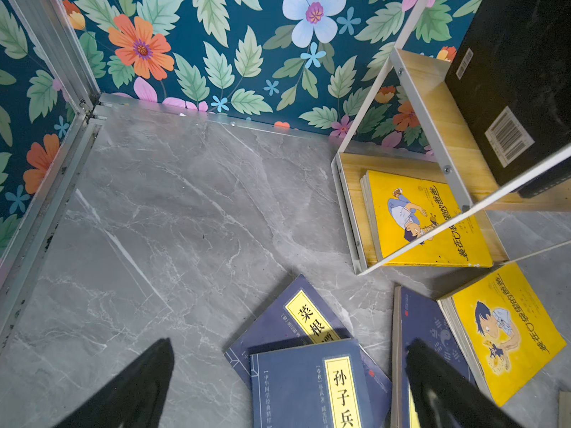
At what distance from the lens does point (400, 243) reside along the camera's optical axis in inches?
13.90

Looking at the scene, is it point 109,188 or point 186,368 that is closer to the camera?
point 186,368

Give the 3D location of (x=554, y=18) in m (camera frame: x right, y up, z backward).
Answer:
(0.182, 0.123, -0.159)

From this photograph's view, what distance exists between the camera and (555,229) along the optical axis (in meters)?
0.546

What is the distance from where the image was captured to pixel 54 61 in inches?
14.47

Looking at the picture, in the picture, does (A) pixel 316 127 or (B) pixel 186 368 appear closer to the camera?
(B) pixel 186 368

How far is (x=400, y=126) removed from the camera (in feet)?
1.684

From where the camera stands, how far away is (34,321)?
0.258 m

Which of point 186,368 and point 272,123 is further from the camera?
point 272,123

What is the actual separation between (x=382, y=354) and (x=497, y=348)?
0.186 metres

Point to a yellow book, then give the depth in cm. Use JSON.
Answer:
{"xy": [422, 218], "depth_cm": 38.6}

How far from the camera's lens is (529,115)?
0.177 meters

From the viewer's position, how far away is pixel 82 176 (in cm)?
34.1

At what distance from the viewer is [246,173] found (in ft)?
1.334

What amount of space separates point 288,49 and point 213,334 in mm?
402

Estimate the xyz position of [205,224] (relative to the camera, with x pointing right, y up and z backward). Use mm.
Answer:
(-116, -14, -350)

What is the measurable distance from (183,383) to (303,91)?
17.64 inches

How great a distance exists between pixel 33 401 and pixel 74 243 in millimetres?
151
